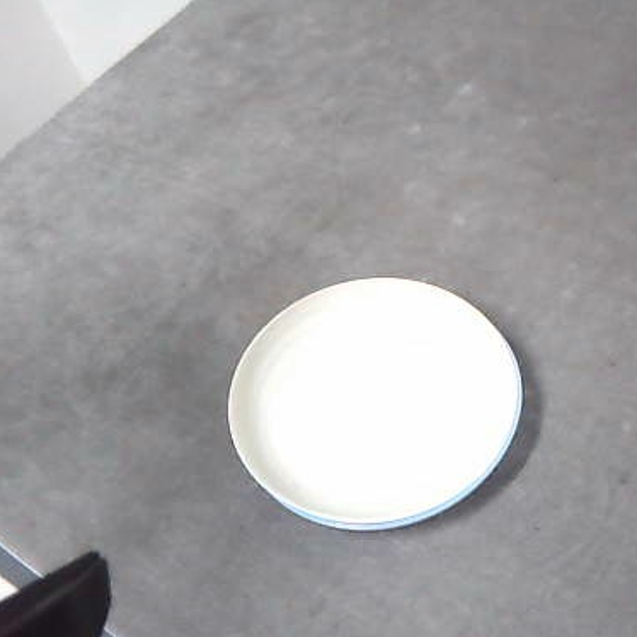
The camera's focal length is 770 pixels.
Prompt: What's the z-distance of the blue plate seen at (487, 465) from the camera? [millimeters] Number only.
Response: 498

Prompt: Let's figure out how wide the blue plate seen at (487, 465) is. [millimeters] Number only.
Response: 200

